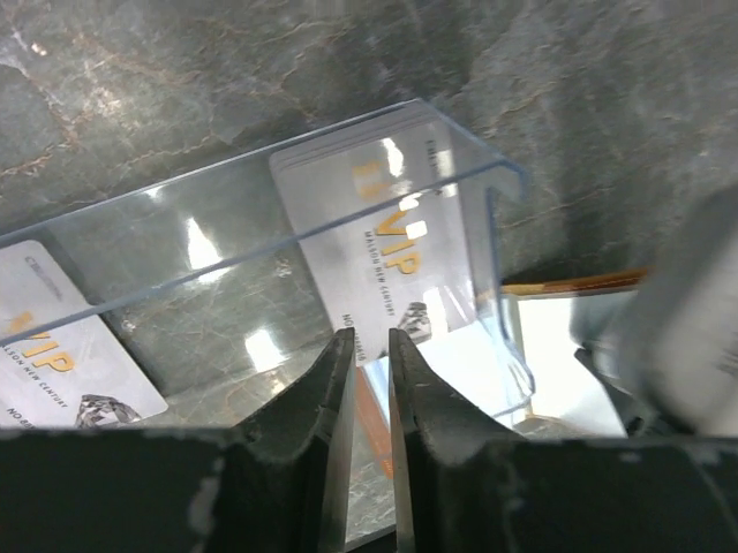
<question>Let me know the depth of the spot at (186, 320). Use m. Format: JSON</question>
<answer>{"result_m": 0.193}</answer>
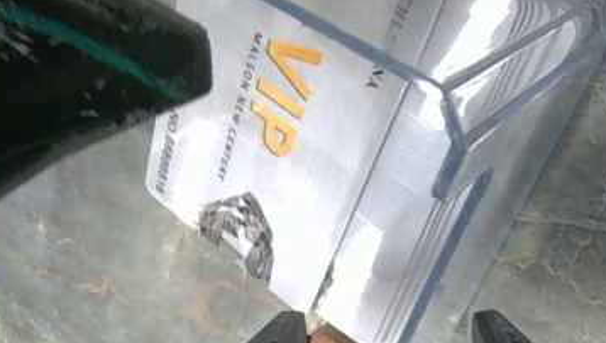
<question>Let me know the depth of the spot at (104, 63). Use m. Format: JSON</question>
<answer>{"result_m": 0.114}</answer>
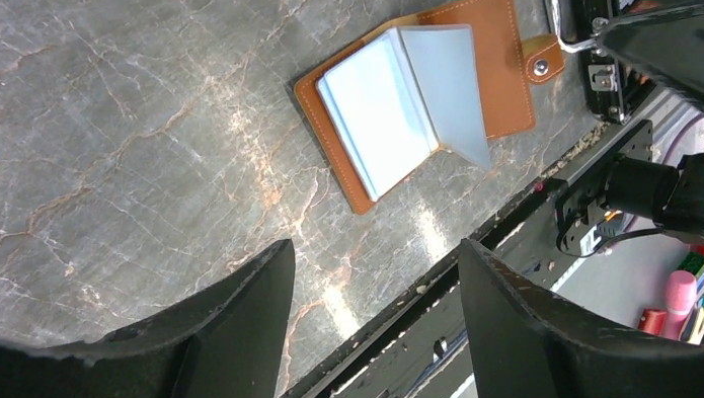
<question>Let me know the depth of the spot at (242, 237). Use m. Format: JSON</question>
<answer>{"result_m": 0.268}</answer>
